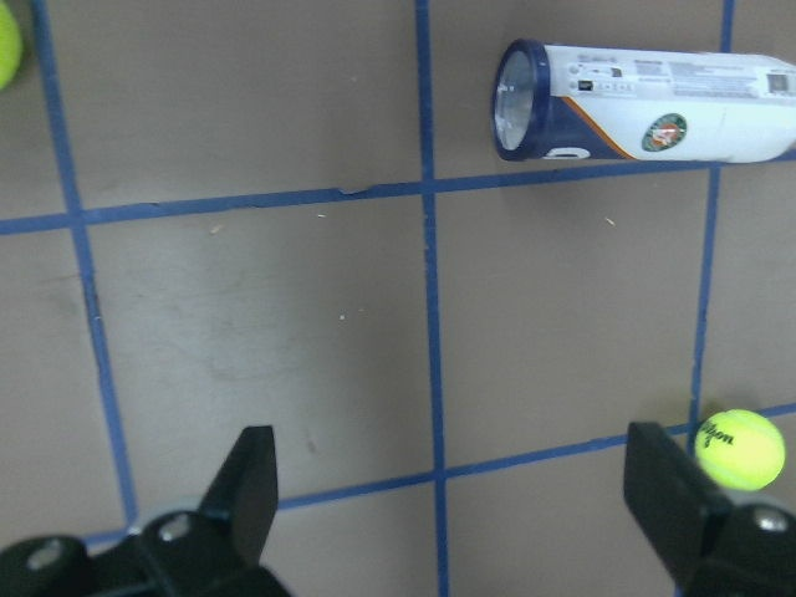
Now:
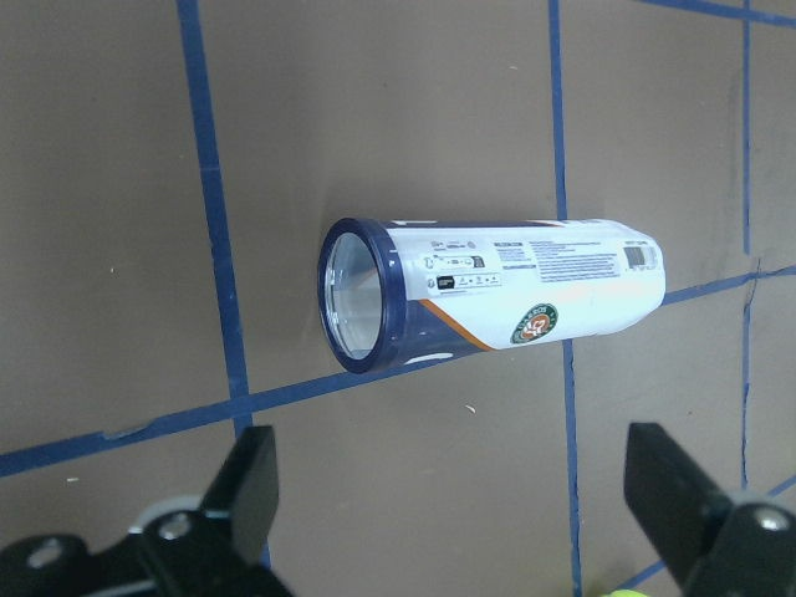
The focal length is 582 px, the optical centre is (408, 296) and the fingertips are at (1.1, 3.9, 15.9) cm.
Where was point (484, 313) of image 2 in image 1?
[617, 114]
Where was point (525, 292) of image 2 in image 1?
[656, 101]
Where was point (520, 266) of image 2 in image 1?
[655, 79]
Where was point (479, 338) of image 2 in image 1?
[611, 138]
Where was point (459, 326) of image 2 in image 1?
[593, 123]
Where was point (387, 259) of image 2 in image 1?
[540, 65]
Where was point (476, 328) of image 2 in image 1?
[609, 127]
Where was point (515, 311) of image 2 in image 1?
[645, 117]
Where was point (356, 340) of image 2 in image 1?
[514, 138]
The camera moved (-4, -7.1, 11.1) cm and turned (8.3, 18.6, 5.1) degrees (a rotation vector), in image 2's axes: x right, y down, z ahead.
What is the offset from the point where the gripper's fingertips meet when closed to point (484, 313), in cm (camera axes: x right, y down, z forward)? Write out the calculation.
Match in image 1: (617, 114)
Lens distortion: small
With the camera's turn undone = (617, 114) rotated by (-8.3, -18.6, -5.1) degrees = (405, 203)
Shift in y = 203 − 313 = -110 px
Pixels from centre = 203 − 296 = -93 px
Depth = (focal length × move down − pixels from centre × move ahead) / shift = (582 × (-7.1) − (-93) × 11.1) / (-110) = (-4132.2 − (-1032.3)) / (-110) = -3099.9 / (-110) = 28.2 cm
Right of the camera = (x − centre x) × depth / focal length = (484 − 408) × 28.2 / 582 = 3.7 cm
Down from the camera = (y − centre y) × depth / focal length = (313 − 296) × 28.2 / 582 = 0.8 cm
From the fingertips = (right, down, depth) − fingertips = (3.7, 0.8, 28.2) − (1.1, 3.9, 15.9) = (2.6, -3.1, 12.3) cm
If I closed now, would that point be between the fingertips? no
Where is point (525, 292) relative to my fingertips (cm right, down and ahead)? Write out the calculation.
Match in image 1: (656, 101)
Lens distortion: small
With the camera's turn undone = (656, 101) rotated by (-8.3, -18.6, -5.1) degrees = (436, 191)
Shift in y = 191 − 292 = -101 px
Pixels from centre = 191 − 296 = -105 px
Depth = (focal length × move down − pixels from centre × move ahead) / shift = (582 × (-7.1) − (-105) × 11.1) / (-101) = (-4132.2 − (-1165.5)) / (-101) = -2966.7 / (-101) = 29.4 cm
Right of the camera = (x − centre x) × depth / focal length = (525 − 408) × 29.4 / 582 = 5.9 cm
Down from the camera = (y − centre y) × depth / focal length = (292 − 296) × 29.4 / 582 = -0.2 cm
From the fingertips = (right, down, depth) − fingertips = (5.9, -0.2, 29.4) − (1.1, 3.9, 15.9) = (4.8, -4.1, 13.5) cm
If I closed now, would that point be between the fingertips? no
